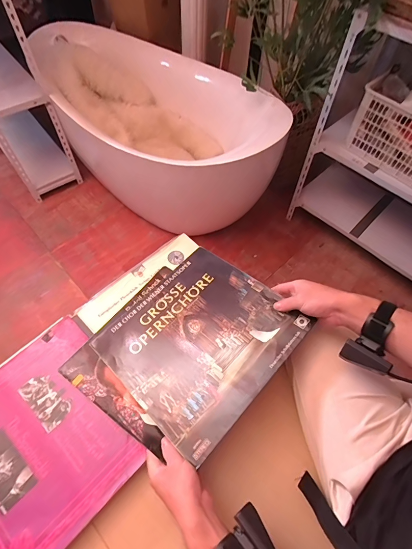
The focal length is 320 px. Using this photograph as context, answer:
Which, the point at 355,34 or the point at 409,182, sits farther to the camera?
the point at 409,182

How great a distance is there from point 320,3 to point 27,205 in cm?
169.9

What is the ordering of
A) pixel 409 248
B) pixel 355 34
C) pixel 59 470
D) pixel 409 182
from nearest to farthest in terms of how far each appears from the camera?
pixel 59 470 < pixel 355 34 < pixel 409 182 < pixel 409 248

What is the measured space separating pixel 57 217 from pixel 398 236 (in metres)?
1.783

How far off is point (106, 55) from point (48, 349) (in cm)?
175.0

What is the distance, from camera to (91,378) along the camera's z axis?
1.950ft

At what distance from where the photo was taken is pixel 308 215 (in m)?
1.756

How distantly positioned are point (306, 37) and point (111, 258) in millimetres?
1288

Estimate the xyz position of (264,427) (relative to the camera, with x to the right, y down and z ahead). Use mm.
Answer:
(110, 288, 595)

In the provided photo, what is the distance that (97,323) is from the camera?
0.679 metres

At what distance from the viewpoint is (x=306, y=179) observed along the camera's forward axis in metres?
1.655

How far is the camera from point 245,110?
5.018ft

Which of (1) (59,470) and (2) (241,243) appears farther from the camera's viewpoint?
(2) (241,243)

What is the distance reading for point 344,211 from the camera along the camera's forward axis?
5.067 feet

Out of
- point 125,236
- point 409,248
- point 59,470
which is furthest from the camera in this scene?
point 125,236

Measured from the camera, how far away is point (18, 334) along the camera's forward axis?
1.483 meters

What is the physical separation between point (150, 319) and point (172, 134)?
1546 mm

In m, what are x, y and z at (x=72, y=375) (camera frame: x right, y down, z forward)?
(-0.250, 0.189, 0.592)

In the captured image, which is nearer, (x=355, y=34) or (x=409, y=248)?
(x=355, y=34)

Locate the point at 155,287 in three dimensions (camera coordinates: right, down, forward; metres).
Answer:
(-0.113, 0.029, 0.706)

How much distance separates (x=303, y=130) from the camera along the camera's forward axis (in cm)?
154.2

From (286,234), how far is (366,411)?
1387mm

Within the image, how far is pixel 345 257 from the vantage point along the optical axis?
1.709 metres
